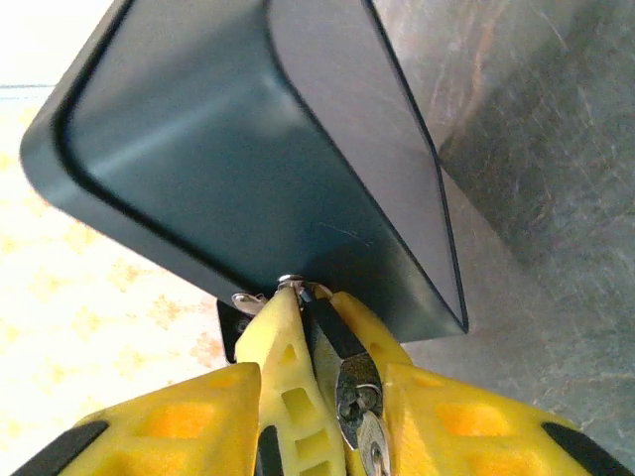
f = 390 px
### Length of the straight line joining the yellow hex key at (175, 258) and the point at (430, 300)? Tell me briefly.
I'd need a view that shows the yellow hex key, and this one doesn't.

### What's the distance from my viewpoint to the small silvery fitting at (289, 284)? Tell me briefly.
The distance from the camera to the small silvery fitting at (289, 284) is 123 mm.

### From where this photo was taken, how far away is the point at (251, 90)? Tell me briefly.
Along the camera's viewing axis, the point at (251, 90) is 72 mm out.

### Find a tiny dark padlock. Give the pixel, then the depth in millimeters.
(230, 322), 196 mm

